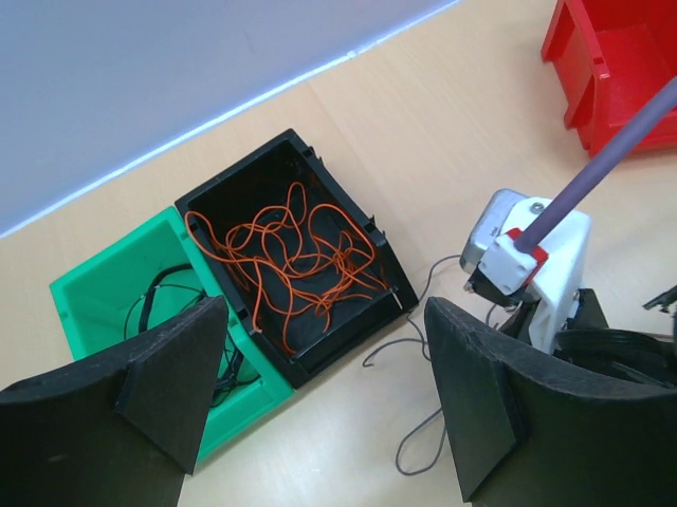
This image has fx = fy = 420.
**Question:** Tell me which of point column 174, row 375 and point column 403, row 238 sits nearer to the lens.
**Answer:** point column 174, row 375

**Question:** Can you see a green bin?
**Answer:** yes

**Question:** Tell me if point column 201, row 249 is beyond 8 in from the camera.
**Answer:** yes

